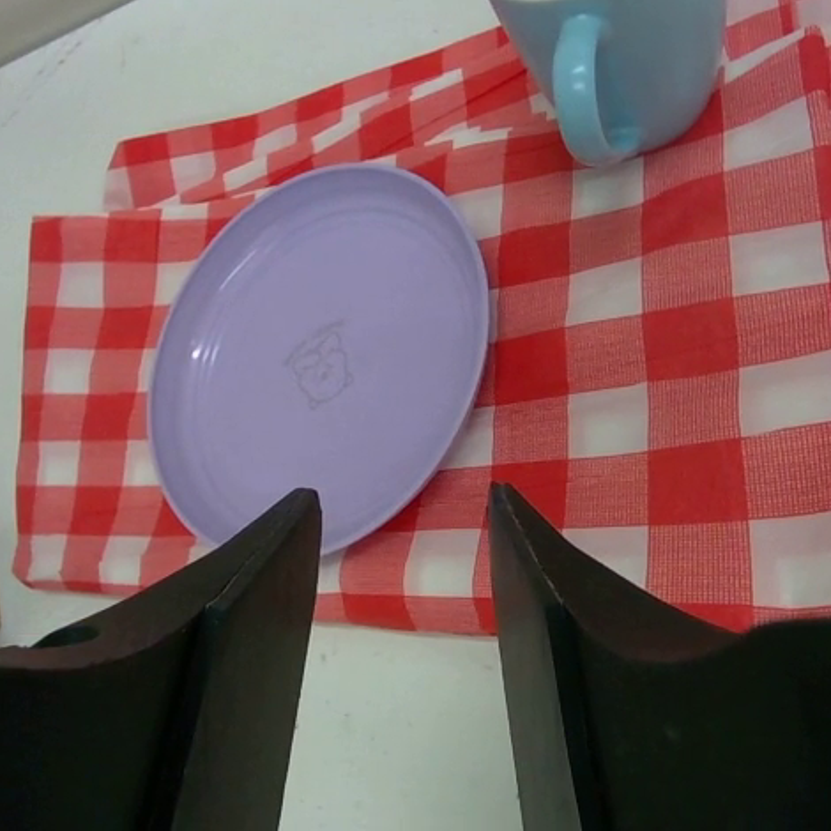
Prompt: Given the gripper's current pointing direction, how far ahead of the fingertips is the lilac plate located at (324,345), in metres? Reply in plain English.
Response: Projected onto the approach axis, the distance from the fingertips to the lilac plate located at (324,345) comes to 0.170 metres.

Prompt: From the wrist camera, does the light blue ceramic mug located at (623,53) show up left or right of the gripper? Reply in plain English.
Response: The light blue ceramic mug located at (623,53) is positioned to the gripper's right.

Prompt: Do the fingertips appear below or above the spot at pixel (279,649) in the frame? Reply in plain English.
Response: The fingertips appear above the spot at pixel (279,649) in the frame.

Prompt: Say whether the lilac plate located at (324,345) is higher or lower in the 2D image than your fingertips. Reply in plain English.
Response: The lilac plate located at (324,345) is higher in the 2D image.

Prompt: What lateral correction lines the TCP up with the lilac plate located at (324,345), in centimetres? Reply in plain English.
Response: The lateral offset of the lilac plate located at (324,345) from the gripper fingertips is 4.6 centimetres left.

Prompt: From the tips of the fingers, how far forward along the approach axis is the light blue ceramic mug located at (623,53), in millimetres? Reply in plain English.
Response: The along-axis distance from the fingertips to the light blue ceramic mug located at (623,53) works out to 162 millimetres.

